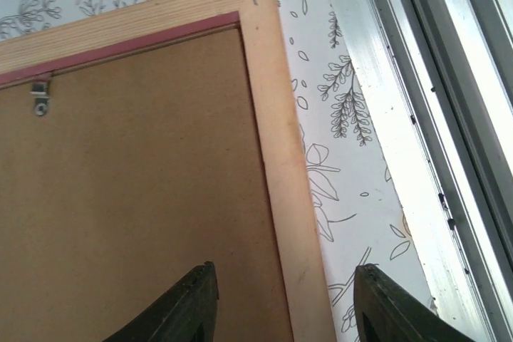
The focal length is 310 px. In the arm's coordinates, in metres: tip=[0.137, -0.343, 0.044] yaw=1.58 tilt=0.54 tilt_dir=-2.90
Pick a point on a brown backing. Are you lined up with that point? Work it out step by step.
Brown backing: pixel (120, 189)
Where the gripper would land: (294, 261)
Gap right in the image: about -0.080 m
Gap up in the image: about 0.030 m
Image right, in the arm's axes = (cos(yaw), sin(yaw)) = (cos(1.58), sin(1.58)) = (-0.009, 1.000)
Image up, in the arm's axes = (-sin(yaw), cos(yaw)) = (-1.000, -0.009)
Move = gap right * image right + gap up * image up = -0.080 * (-0.009, 1.000) + 0.030 * (-1.000, -0.009) = (-0.029, -0.080) m
New position = tip + move = (0.137, -0.343) + (-0.029, -0.080) = (0.108, -0.423) m
Length of the move = sqrt((-0.029)^2 + (-0.080)^2) = 0.085 m
Lined up (within 0.02 m)? 0.085 >= 0.02, so no
